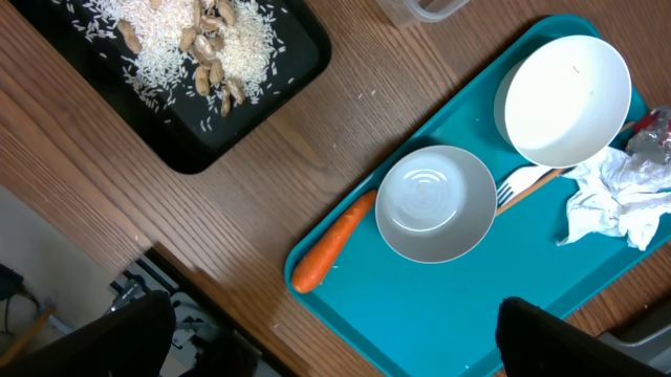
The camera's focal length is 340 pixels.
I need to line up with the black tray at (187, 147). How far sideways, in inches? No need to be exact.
Left: 6in
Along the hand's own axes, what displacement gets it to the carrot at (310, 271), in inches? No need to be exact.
Left: 1in, down: 6in and forward: 8in
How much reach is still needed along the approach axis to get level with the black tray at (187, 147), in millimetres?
Around 255mm
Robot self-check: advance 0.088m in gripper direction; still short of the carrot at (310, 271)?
Yes
